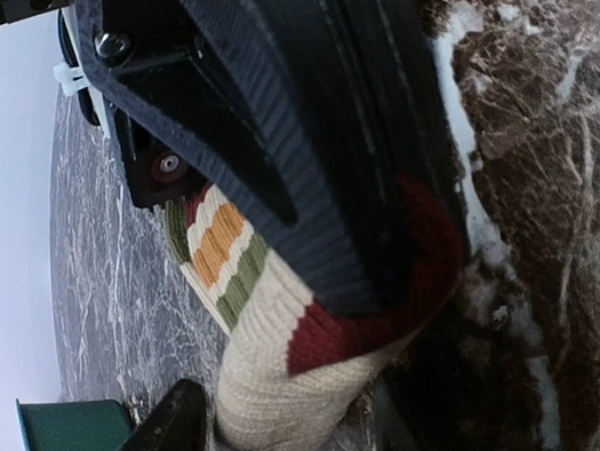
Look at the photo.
On which side should I place a label so it stays clear of the green bin seen at (82, 430), right or left? right
If the robot grabbed at the view's centre and missed the green bin seen at (82, 430), on which side of the green bin seen at (82, 430) did that attempt land, right or left? right
